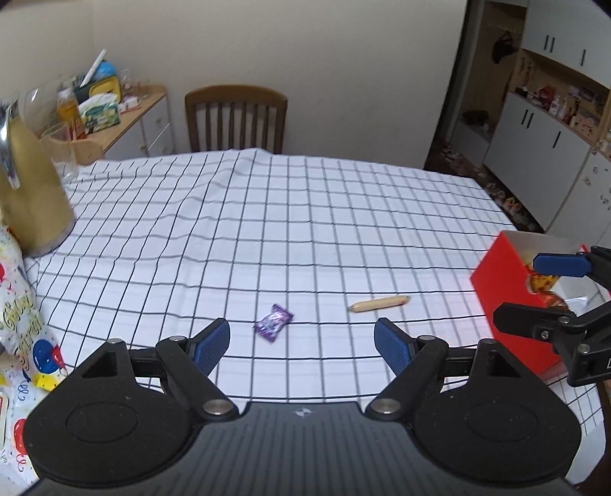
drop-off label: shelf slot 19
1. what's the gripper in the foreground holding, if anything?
Nothing, it's open and empty
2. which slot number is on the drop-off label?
The drop-off label says slot 19.
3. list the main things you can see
Checked tablecloth, purple wrapped item, tan stick-like item, red box, gold pitcher, wooden chair, cabinets, robot grippers
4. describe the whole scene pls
A table with a white and dark checked cloth fills most of the view, with a few items on it and a black gripper with blue pads in front. A wooden chair stands at the far side against a pale wall. There are white cabinets on the right and a cluttered wooden counter on the left.
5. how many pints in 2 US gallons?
16 pints
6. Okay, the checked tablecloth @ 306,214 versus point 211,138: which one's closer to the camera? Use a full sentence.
Depth-wise, of the checked tablecloth @ 306,214 and point 211,138, the nearer is the checked tablecloth @ 306,214.
